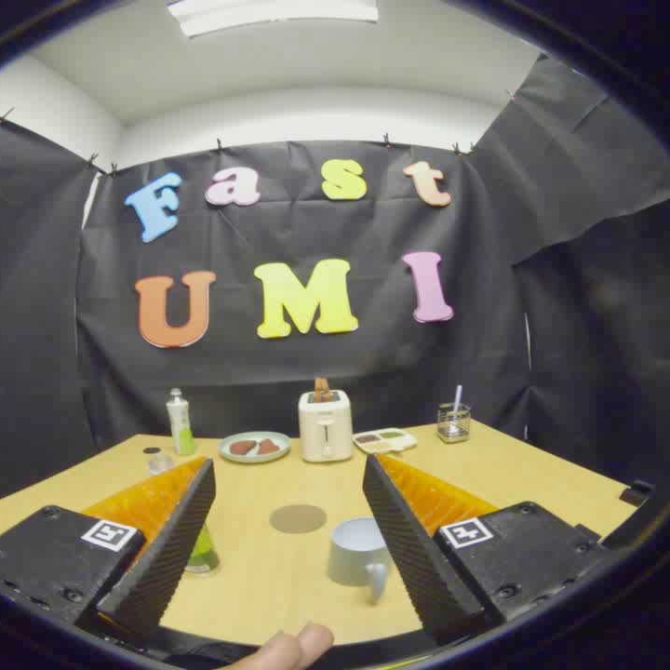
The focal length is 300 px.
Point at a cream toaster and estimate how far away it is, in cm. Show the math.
Pixel: (326, 424)
Edge pixels: (300, 427), (351, 424)
Span in pixels = sqrt((351 - 300)^2 + (427 - 424)^2) = 51 px
Physical span: about 12.0 cm
Depth = focal length * physical span / span in pixels = 300 * 12.0 / 51 = 70.6 cm
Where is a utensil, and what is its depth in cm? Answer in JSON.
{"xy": [454, 421], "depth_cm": 68.9}
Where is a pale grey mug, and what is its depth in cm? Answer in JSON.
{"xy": [360, 553], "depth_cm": 21.9}
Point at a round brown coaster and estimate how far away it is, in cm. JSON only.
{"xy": [298, 518], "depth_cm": 40.9}
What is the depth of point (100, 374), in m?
0.99
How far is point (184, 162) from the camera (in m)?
1.11
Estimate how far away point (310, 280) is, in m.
1.04
